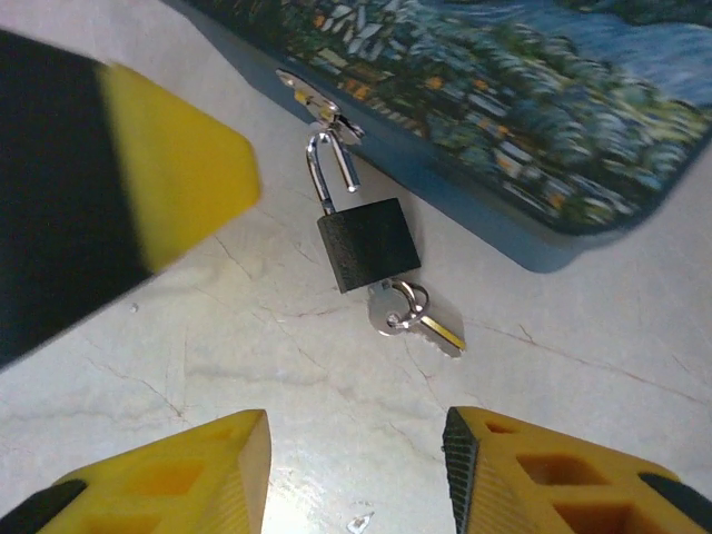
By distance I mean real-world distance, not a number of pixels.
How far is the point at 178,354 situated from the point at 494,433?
0.16 m

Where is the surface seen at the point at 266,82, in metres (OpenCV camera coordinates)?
(-0.033, -0.072, 0.168)

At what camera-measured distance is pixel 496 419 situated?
0.08 meters

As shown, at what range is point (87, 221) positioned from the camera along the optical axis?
0.07 meters

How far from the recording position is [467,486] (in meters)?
0.08

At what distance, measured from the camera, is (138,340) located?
20.2 centimetres

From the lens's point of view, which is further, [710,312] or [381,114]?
[710,312]

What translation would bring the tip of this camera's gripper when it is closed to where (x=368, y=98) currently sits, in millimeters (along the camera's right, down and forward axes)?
(3, -76, 11)

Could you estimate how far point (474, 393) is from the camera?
15.7 centimetres

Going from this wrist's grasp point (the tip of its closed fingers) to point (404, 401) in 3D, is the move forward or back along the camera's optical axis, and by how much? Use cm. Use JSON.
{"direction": "forward", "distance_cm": 7.1}

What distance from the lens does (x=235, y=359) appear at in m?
0.19

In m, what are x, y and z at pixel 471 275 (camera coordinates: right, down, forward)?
(0.045, 0.003, 0.163)

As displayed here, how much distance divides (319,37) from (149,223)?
0.225 ft

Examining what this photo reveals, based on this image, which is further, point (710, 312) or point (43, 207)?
point (710, 312)

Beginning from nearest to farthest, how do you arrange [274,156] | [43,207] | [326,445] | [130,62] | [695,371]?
1. [43,207]
2. [695,371]
3. [326,445]
4. [274,156]
5. [130,62]

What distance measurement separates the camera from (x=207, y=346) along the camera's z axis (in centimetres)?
19.1

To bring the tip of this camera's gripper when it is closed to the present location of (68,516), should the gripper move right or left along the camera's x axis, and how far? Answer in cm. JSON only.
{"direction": "left", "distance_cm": 3.8}

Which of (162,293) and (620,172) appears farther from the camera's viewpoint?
(162,293)

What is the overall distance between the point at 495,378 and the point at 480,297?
0.097 feet

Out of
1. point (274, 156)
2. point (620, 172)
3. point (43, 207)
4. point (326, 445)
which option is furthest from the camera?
point (274, 156)

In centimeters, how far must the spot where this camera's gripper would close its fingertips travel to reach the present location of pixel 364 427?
7.8

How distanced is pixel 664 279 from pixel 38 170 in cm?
17.3

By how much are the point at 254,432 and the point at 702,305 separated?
0.15 meters

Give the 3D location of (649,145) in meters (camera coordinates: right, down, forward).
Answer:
(0.058, -0.024, 0.084)

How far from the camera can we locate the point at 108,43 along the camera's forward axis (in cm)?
23.5

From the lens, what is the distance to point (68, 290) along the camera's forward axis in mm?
66
